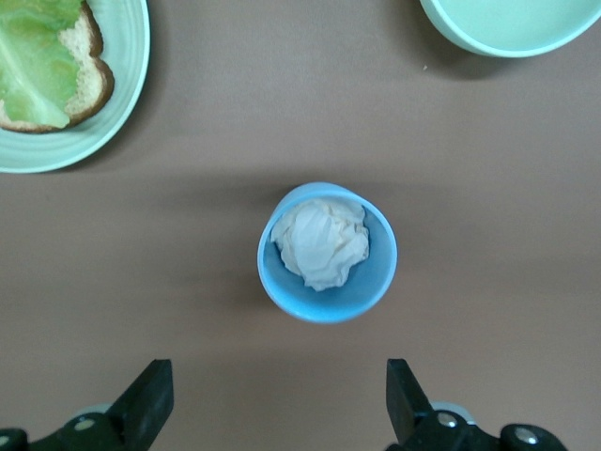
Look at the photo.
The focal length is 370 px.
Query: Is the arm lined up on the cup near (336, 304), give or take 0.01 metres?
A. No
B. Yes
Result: A. No
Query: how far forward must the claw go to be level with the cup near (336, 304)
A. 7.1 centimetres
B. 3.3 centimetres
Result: A. 7.1 centimetres
